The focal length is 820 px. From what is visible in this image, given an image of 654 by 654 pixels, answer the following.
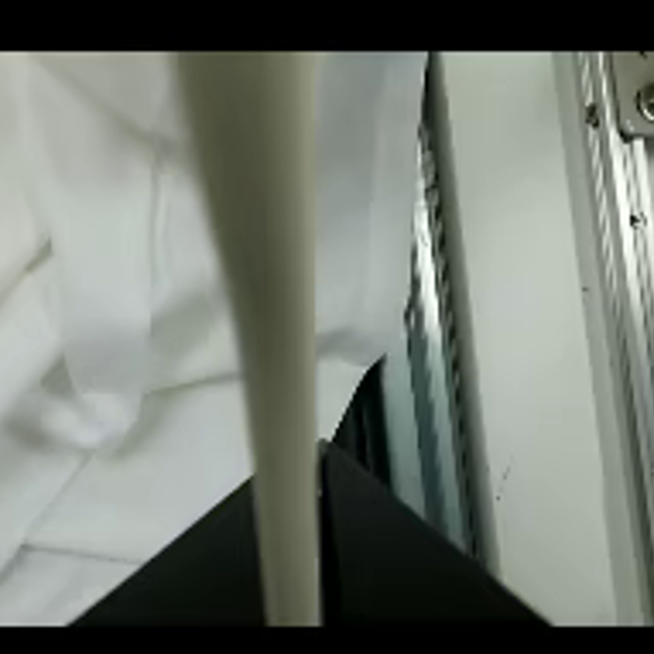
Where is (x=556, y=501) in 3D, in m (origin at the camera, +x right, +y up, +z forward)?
(0.103, -0.079, 0.373)

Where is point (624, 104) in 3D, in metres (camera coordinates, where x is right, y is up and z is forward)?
(0.136, 0.102, 0.386)

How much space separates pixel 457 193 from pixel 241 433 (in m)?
0.145

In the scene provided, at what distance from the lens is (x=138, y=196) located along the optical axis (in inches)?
11.55

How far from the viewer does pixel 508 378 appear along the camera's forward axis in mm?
371

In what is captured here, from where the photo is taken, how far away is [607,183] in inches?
15.34

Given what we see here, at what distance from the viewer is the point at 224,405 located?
1.069 ft

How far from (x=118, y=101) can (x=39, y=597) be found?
7.21 inches

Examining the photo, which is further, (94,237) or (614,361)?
(614,361)

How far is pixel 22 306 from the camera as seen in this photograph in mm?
280

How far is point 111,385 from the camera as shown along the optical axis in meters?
0.296

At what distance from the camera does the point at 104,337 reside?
11.31 inches

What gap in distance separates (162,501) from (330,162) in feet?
0.510

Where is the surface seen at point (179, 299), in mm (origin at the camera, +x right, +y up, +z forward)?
(-54, 10, 301)

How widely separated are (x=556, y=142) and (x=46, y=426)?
26.0 centimetres

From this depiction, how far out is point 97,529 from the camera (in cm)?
30.4

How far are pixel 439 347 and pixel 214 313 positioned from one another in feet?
0.348

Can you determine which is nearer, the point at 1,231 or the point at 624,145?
the point at 1,231

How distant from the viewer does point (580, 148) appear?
394 mm

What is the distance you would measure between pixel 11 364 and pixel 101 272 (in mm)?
44

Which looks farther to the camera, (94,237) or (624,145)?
(624,145)
